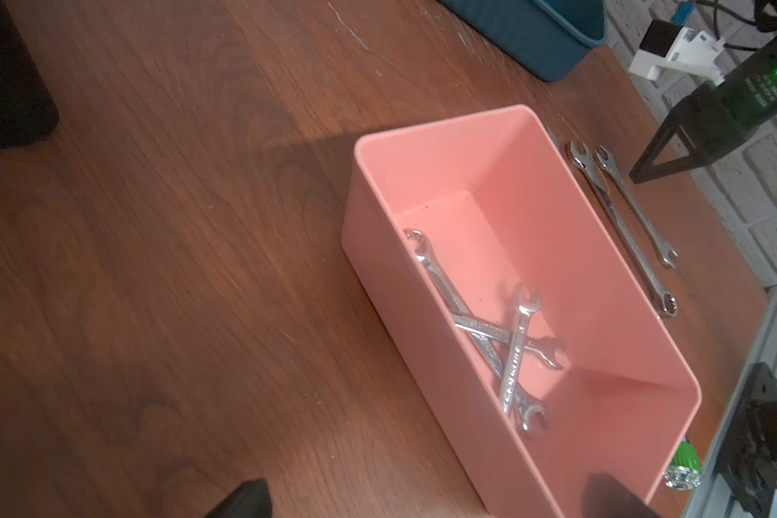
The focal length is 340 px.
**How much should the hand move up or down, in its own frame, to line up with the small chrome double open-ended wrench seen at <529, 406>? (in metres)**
0.103 m down

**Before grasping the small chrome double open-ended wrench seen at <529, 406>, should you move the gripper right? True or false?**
true

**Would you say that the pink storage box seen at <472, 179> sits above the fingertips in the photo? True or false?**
true

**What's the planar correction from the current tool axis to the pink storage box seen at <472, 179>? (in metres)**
0.036 m right, then 0.037 m up

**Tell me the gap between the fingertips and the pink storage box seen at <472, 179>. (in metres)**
approximately 0.250 m

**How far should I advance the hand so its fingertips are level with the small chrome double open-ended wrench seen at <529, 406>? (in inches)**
approximately 5.2 in

